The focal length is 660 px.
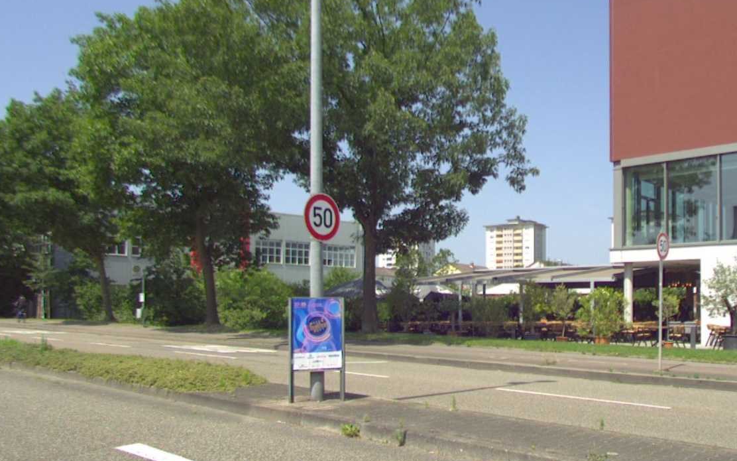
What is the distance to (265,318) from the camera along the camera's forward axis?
158 ft

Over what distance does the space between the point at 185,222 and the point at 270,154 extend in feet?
48.0

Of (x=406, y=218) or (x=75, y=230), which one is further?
(x=75, y=230)

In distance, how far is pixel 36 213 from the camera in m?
39.5

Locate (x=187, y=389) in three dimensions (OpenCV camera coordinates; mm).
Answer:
(-2452, 2128, 9354)

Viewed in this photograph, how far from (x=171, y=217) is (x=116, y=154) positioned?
227 inches

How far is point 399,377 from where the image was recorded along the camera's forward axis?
46.0ft

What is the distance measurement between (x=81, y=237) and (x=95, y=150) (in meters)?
14.1

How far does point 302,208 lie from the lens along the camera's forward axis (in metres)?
7.88

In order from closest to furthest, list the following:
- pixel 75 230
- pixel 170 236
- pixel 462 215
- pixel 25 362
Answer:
pixel 25 362
pixel 462 215
pixel 170 236
pixel 75 230

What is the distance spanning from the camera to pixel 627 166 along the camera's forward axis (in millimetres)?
25739

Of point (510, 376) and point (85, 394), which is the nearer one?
point (85, 394)

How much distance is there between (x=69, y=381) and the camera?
12.2 m

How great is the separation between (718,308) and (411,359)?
9515 mm

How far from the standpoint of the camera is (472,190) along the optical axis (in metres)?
23.3

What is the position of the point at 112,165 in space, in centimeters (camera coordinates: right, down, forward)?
(-1056, -258, 2950)

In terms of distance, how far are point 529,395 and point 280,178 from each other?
21.8m

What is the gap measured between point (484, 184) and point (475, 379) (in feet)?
33.5

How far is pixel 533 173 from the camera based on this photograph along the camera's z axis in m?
23.2

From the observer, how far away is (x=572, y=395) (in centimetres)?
1059

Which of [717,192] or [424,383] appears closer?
[424,383]

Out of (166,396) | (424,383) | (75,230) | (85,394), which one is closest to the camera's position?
(166,396)

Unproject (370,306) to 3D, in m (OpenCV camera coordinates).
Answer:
(0.12, 2.88, 25.73)
